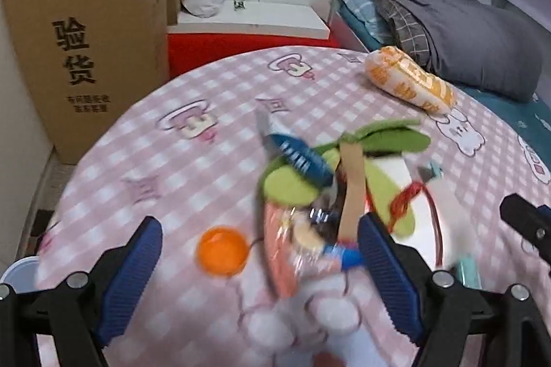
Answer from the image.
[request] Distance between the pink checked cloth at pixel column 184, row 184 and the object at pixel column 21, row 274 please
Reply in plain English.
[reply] Close to 67.6 cm.
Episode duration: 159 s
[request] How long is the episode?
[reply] 159 seconds
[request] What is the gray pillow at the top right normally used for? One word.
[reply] Sleeping
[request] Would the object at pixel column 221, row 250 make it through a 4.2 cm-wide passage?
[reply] Yep.
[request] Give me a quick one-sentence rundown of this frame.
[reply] A gripper's dark fingers reach over a round table with a pink checked cloth, where a pile of small colorful items sits near an orange round object, with a cardboard box and a bed behind.
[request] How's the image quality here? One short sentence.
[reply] It's evenly lit but a bit soft, with some blur on the items in the middle.
